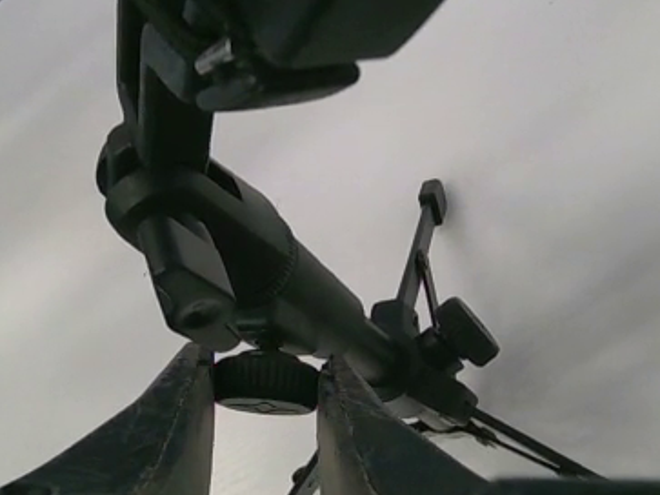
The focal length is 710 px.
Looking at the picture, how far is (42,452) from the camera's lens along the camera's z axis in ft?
1.152

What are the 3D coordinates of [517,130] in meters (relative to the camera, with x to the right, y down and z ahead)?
(0.080, -0.050, 0.314)

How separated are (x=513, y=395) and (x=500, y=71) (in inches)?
5.83

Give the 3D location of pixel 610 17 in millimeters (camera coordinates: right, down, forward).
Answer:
(120, -99, 318)

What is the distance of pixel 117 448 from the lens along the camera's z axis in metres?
0.088

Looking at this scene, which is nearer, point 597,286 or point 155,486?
point 155,486

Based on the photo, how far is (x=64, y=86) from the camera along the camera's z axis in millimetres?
473

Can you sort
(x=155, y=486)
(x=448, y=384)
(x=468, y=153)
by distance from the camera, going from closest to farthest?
(x=155, y=486) → (x=448, y=384) → (x=468, y=153)

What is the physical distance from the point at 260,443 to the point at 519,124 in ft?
0.578

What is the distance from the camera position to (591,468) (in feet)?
0.808

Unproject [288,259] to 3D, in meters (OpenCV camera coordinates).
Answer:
(-0.008, 0.002, 0.131)

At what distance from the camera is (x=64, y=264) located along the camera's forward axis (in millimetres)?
401

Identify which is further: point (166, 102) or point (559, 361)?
point (559, 361)

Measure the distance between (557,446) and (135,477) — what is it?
0.208 meters

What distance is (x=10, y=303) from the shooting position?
1.338 ft

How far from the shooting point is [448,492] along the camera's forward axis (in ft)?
0.248

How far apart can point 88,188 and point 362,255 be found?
0.629ft

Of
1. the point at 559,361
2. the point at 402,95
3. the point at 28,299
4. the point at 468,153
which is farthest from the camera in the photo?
the point at 28,299

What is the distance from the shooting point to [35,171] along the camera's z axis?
44.8cm

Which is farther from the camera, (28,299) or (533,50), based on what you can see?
(28,299)

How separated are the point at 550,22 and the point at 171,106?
0.274 metres

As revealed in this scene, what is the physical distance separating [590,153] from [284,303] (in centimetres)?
20.3

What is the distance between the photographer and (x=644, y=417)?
0.810ft
